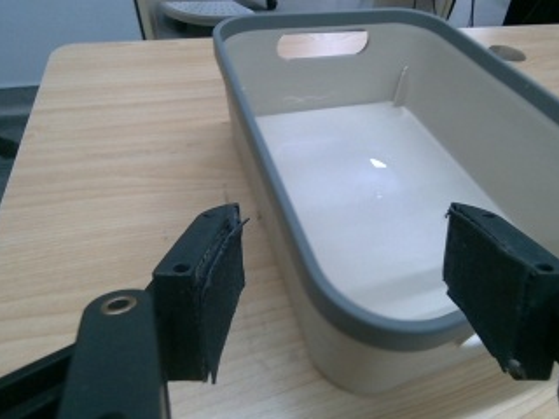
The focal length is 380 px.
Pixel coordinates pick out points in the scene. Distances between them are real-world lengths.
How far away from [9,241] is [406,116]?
330 millimetres

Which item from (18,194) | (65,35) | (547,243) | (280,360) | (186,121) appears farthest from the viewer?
(65,35)

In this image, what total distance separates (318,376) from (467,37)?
26.9cm

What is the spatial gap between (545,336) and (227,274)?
0.214ft

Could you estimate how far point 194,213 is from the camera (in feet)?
0.883

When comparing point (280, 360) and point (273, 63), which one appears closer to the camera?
point (280, 360)

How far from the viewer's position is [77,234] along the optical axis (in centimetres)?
25.4

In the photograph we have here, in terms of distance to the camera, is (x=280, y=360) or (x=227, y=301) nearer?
(x=227, y=301)

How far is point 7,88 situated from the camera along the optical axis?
126.1 cm

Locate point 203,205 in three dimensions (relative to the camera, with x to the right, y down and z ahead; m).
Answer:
(-0.054, -0.003, 0.275)

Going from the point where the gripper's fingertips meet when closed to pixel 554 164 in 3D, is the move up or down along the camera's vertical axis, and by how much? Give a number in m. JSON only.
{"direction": "up", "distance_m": 0.036}

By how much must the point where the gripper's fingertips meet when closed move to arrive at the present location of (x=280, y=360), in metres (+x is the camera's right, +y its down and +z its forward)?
(-0.017, 0.072, 0.087)

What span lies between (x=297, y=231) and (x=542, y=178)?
19.3cm

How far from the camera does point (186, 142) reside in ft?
1.063

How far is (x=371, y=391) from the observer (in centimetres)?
18.5

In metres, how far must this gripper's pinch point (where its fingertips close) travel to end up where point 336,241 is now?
0.143

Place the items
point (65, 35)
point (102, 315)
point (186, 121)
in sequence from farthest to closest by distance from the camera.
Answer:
point (65, 35)
point (186, 121)
point (102, 315)

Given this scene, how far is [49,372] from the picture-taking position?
0.209 ft

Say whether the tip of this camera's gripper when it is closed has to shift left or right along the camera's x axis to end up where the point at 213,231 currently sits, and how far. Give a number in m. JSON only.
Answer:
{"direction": "left", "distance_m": 0.032}

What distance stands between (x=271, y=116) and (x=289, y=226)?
8.70 inches

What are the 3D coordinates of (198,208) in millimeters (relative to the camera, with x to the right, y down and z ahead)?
(-57, -1, 273)

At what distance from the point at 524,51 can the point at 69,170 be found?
22.06 inches

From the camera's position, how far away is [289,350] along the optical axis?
0.668 ft

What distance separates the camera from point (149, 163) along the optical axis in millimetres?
305

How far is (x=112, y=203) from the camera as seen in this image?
0.898ft

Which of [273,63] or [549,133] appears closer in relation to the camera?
[549,133]

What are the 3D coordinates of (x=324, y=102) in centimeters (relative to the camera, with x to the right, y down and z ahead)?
(4.2, -10.1, 35.5)
